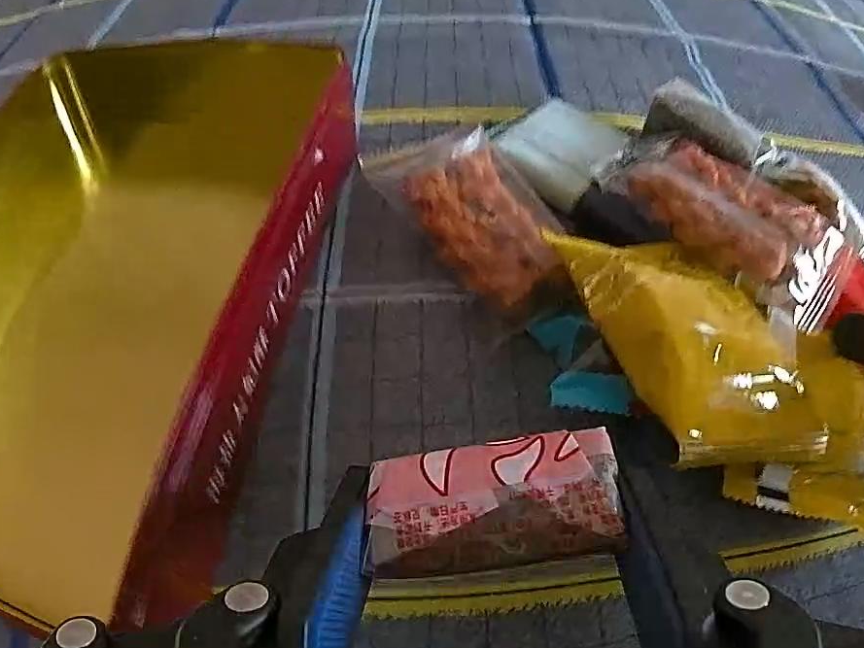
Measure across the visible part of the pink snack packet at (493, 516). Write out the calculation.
True size ≈ 2.4 cm
Edges: (482, 444), (502, 567)
Apparent size = √((502 − 482)² + (567 − 444)²) = 125 px
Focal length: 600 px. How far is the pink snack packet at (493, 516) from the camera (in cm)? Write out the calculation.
Depth = focal length × true size / apparent size = 600 × 2.4 / 125 = 11.5 cm
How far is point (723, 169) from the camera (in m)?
0.23
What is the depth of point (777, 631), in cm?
6.6
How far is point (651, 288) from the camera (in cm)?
17.2
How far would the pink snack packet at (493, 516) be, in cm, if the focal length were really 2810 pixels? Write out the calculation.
Depth = focal length × true size / apparent size = 2810 × 2.4 / 125 = 54.0 cm
